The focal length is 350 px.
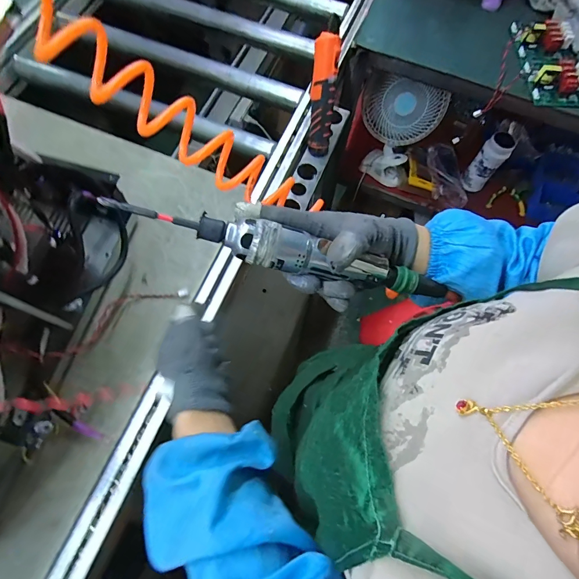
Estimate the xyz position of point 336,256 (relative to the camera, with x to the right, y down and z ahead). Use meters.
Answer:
(0.040, -0.027, 0.293)

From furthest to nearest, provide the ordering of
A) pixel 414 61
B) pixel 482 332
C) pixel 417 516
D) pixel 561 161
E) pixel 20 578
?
pixel 561 161 > pixel 414 61 > pixel 20 578 > pixel 482 332 > pixel 417 516

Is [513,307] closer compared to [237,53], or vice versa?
[513,307]

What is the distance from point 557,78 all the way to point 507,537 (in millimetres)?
865

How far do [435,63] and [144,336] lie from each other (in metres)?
0.754

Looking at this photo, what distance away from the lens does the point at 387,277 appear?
0.345 meters

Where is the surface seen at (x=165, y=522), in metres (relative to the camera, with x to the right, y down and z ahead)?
(-0.102, 0.193, 0.290)

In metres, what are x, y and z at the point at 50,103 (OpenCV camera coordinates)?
(-0.486, -0.380, 0.715)

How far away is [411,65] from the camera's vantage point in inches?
28.43

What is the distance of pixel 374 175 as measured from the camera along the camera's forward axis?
108.7 cm

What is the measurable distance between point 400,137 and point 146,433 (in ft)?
2.983

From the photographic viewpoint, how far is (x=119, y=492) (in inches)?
18.71

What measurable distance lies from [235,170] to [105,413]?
50.3 centimetres

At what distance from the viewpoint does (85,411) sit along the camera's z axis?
0.489 meters

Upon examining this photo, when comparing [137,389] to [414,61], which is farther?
[414,61]

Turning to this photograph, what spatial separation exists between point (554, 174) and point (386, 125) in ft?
1.930

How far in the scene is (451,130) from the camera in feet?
3.724

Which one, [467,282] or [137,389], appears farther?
[137,389]

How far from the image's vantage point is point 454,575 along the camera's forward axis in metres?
0.149

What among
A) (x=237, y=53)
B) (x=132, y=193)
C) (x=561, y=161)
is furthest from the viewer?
(x=561, y=161)

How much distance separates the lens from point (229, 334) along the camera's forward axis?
1220 mm

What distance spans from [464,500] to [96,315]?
0.536 m

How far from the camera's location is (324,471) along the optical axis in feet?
0.794
